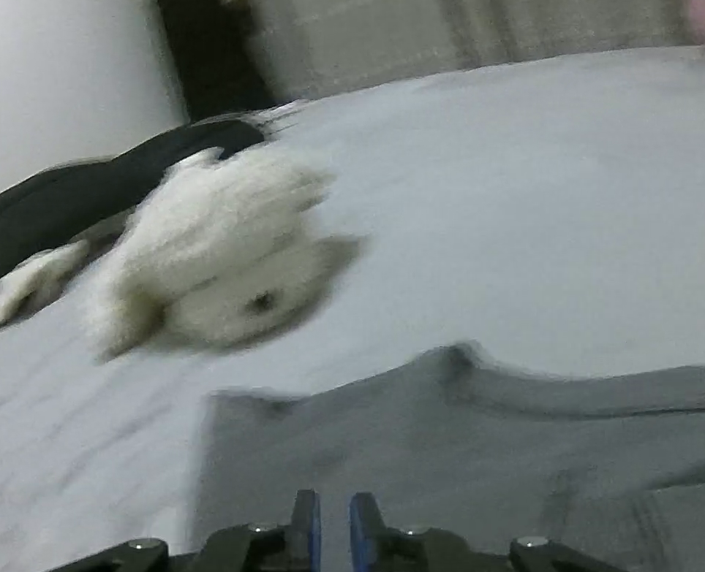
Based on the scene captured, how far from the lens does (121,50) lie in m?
1.858

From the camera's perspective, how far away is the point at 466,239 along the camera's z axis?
389 mm

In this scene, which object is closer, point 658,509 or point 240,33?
point 658,509

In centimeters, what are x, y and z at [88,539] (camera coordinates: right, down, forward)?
(-13.5, 12.5, 23.0)

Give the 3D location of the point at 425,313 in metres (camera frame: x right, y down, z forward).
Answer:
(0.043, 0.016, 0.320)

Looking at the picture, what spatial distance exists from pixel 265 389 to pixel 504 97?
658mm

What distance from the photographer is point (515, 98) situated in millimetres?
764

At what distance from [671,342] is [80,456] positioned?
34.3cm

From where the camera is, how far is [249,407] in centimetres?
28.4

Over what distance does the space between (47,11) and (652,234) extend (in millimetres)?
2058

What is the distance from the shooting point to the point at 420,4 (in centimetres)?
186.8

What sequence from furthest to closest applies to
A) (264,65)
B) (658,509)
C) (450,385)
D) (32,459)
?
(264,65), (32,459), (450,385), (658,509)

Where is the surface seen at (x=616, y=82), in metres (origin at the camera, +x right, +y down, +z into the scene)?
(0.400, -0.325, 0.722)

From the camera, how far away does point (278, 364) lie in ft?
1.049

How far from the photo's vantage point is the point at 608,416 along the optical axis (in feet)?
0.658

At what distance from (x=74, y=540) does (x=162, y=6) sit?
2216mm

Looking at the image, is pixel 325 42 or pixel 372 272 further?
pixel 325 42

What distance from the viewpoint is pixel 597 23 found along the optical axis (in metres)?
1.657

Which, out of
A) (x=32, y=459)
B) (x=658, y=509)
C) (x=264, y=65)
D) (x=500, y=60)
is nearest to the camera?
(x=658, y=509)

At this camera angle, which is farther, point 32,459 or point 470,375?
point 32,459

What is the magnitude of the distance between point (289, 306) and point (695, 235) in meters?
0.283

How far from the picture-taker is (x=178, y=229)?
13.81 inches

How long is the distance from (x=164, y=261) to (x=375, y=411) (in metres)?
0.194
